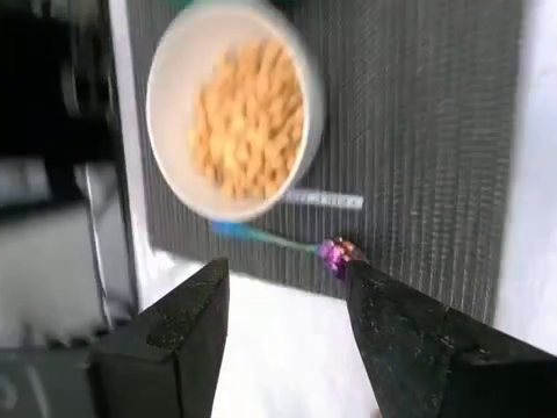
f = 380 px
Q1. How far into the scene is the bowl @ x=231, y=116, counting from the camera?
A1. Somewhere near 31.2 centimetres.

Q2. Which has the larger depth value, the spoon @ x=334, y=252 or point x=282, y=379?
A2. Point x=282, y=379 is farther.

Q3. Find the depth of point x=448, y=86.
A3. Estimated at 26.2 centimetres.

Q4. Depth estimate for point x=385, y=189, please.
A4. It's about 29.8 centimetres away.

Q5. Checking: how far is point x=385, y=175 from my camera right now?
A5. Roughly 29.6 centimetres from the viewpoint.

Q6. Please tell me the depth of point x=318, y=157 as seen from the camera.
A6. Maybe 32.3 centimetres.

Q7. For this image, determine the depth of point x=194, y=113.
A7. The depth is 33.7 centimetres.

